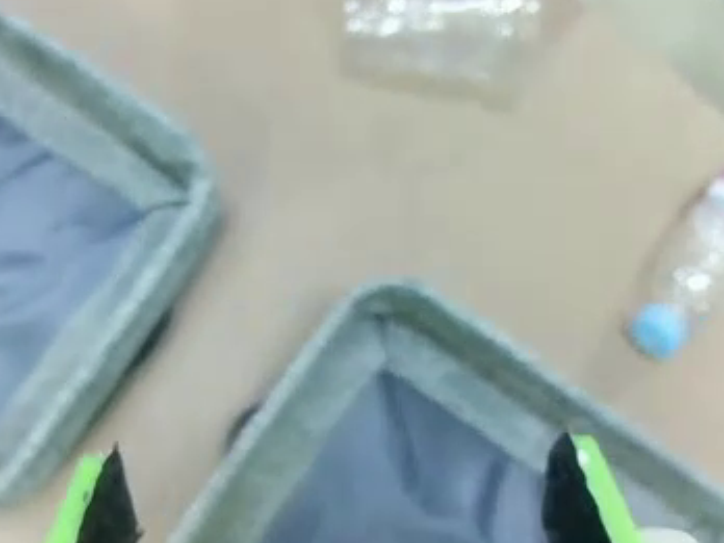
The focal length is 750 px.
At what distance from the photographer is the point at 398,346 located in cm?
41.7

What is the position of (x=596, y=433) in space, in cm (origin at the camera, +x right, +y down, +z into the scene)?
(12.4, 8.5, 38.2)

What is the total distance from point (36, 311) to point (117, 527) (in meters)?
0.303

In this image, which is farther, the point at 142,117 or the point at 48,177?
the point at 48,177

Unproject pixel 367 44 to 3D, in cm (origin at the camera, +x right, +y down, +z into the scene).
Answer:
(0.4, -13.5, 44.2)

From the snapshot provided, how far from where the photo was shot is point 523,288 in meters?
0.455

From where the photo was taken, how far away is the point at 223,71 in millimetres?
454

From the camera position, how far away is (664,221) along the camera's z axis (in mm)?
483

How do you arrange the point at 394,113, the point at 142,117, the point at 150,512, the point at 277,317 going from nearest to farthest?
the point at 142,117, the point at 150,512, the point at 277,317, the point at 394,113

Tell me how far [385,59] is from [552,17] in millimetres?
141

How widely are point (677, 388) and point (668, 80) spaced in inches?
8.56

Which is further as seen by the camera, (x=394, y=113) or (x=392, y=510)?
(x=394, y=113)

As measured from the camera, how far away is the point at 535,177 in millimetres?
473

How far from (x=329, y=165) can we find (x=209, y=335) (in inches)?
4.88

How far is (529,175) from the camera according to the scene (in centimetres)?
47.2

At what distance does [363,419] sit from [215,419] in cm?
8.1

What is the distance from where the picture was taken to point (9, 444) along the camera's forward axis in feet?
1.230

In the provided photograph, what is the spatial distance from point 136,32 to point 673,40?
65.24 inches

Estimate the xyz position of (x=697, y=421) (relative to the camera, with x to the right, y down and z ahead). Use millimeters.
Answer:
(218, 96, 455)

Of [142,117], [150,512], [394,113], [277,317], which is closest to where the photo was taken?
[142,117]

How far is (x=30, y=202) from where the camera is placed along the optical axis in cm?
41.0

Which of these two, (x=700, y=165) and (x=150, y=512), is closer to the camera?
(x=150, y=512)

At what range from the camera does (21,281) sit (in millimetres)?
401
